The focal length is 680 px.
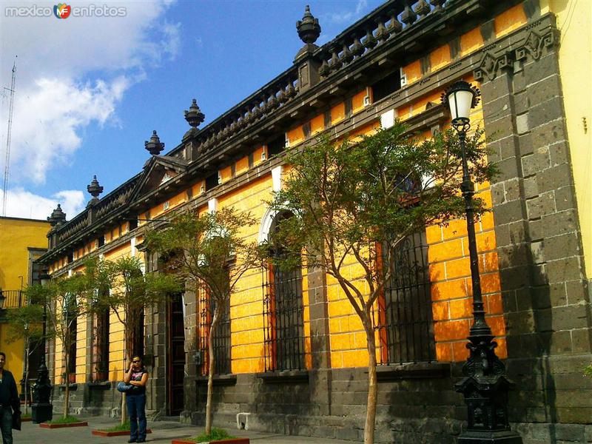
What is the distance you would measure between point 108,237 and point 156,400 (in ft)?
24.5

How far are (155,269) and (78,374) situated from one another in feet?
28.1

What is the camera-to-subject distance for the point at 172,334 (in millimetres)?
20828

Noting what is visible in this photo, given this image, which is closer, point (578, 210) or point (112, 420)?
point (578, 210)

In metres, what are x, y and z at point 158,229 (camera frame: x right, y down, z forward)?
(-4.10, 0.21, 20.34)

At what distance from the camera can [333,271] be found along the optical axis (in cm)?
970

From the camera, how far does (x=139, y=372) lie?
45.7 ft

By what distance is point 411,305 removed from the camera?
39.7 ft

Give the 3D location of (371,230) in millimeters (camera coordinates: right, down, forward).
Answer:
(1028, 115, 9219)

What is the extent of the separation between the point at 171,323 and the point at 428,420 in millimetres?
11389

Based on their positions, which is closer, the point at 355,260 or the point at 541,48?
the point at 541,48

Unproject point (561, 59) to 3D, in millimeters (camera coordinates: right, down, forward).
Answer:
(3935, -2409, 10094)

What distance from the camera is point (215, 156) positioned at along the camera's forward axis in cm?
1783

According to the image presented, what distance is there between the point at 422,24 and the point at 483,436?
23.4 ft

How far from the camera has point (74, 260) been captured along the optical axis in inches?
1128

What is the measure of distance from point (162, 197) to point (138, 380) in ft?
27.3

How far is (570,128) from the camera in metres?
9.86

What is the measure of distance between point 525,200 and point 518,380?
267cm

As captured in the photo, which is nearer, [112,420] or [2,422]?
[2,422]

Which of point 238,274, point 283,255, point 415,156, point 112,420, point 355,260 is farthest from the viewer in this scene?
point 112,420

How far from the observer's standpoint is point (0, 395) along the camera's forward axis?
961cm

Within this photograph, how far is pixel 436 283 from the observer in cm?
1159

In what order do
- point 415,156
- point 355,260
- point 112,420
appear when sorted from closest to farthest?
point 415,156
point 355,260
point 112,420
